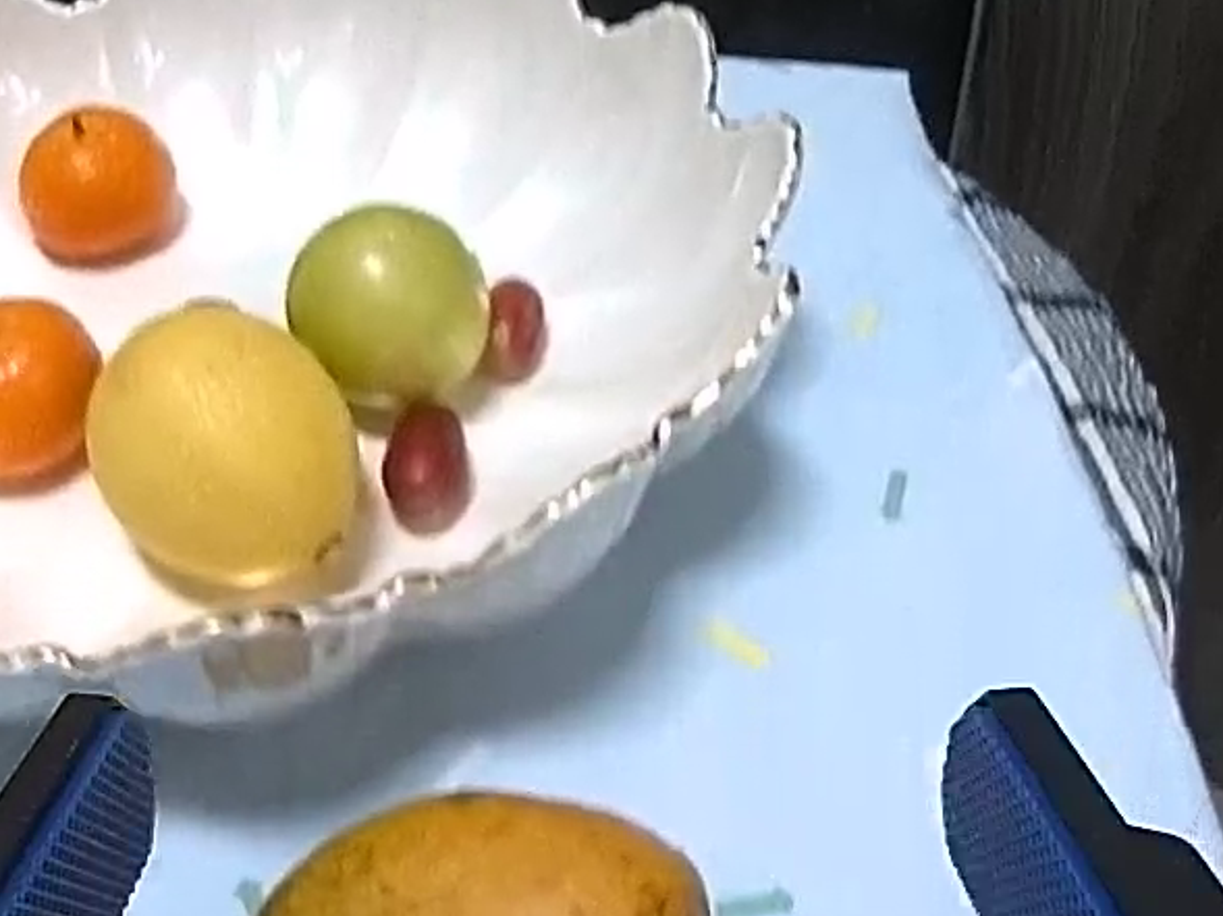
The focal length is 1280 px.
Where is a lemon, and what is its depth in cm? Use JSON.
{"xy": [221, 437], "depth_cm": 24.3}
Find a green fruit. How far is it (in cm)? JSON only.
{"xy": [383, 295], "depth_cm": 28.5}
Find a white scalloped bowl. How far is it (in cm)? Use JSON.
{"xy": [337, 79], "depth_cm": 39.1}
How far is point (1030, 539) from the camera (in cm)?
27.8
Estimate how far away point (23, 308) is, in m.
0.289
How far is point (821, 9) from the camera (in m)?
0.510
